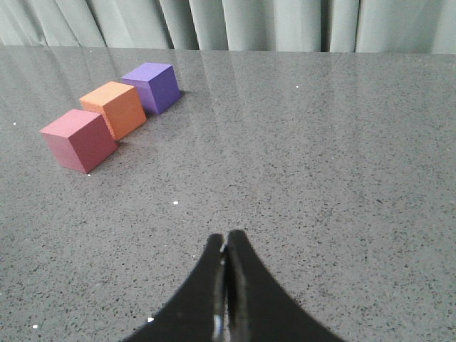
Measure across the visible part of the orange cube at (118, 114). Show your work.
Physical span ≈ 8.3 cm
Opposite edges: (102, 85), (129, 132)
Span in the image = √((129 - 102)² + (132 - 85)²) = 54 px
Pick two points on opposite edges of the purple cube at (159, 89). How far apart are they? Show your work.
Physical span ≈ 8.2 cm
Opposite edges: (141, 65), (171, 105)
Span in the image = √((171 - 141)² + (105 - 65)²) = 50 px
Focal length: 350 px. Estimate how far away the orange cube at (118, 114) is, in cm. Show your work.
Depth = focal length × physical span / span in the image = 350 × 8.3 / 54 = 53.8 cm
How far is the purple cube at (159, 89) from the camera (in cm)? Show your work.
Depth = focal length × physical span / span in the image = 350 × 8.2 / 50 = 57.4 cm
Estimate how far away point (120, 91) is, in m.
0.518
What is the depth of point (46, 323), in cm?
30.4
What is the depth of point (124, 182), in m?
0.443
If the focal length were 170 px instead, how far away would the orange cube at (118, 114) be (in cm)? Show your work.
Depth = focal length × physical span / span in the image = 170 × 8.3 / 54 = 26.1 cm
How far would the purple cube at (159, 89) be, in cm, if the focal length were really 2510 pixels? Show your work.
Depth = focal length × physical span / span in the image = 2510 × 8.2 / 50 = 411.6 cm
